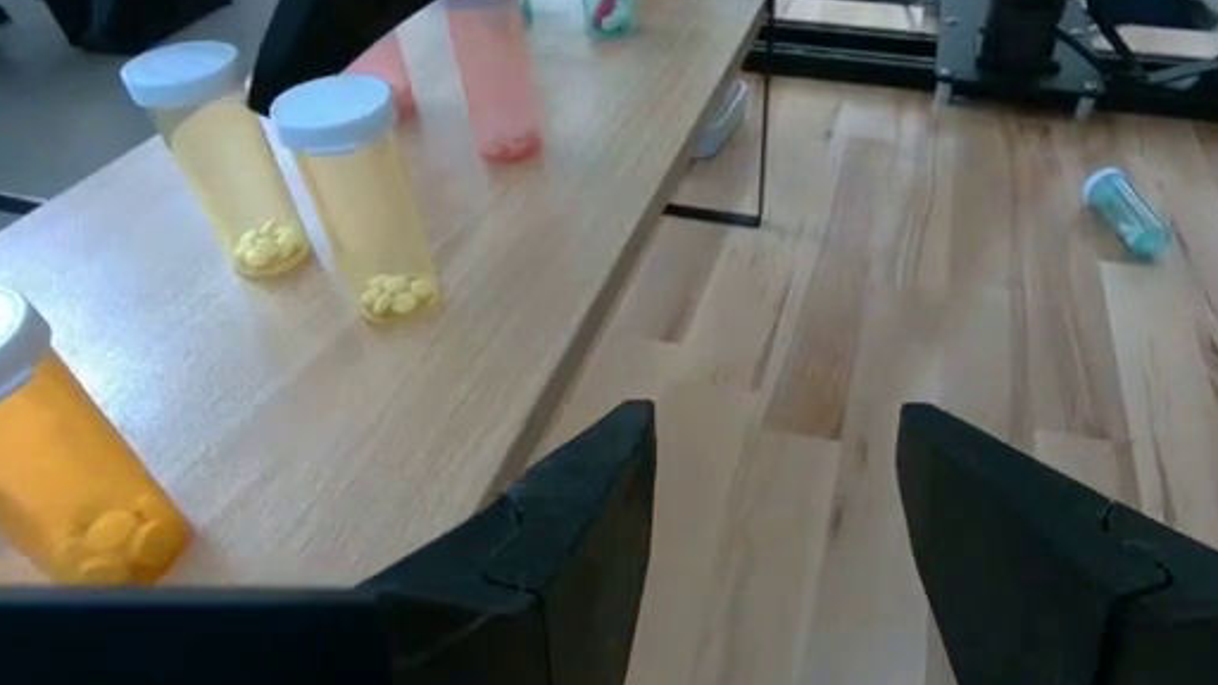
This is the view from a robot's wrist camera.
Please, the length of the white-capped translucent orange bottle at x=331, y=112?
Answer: 6 centimeters.
